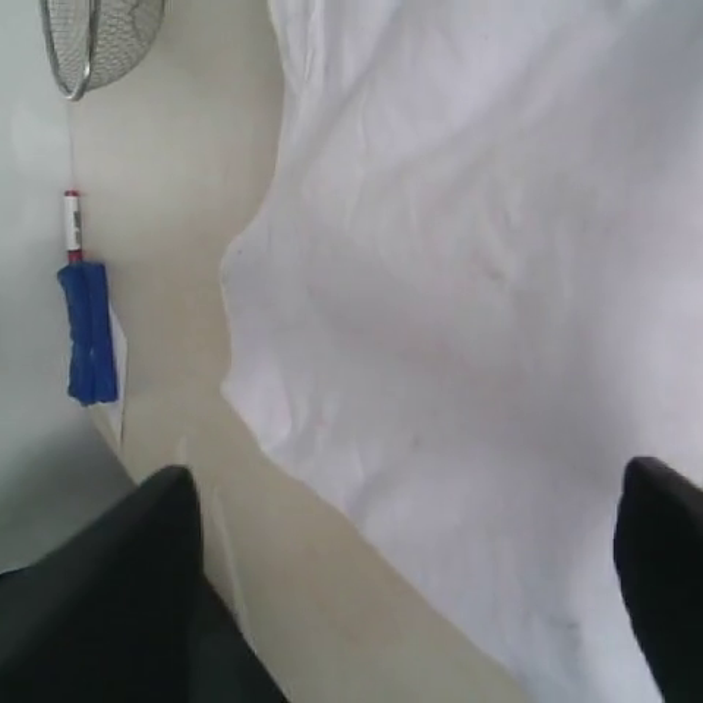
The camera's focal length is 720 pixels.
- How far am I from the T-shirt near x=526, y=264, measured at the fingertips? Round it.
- Distance is 14cm.
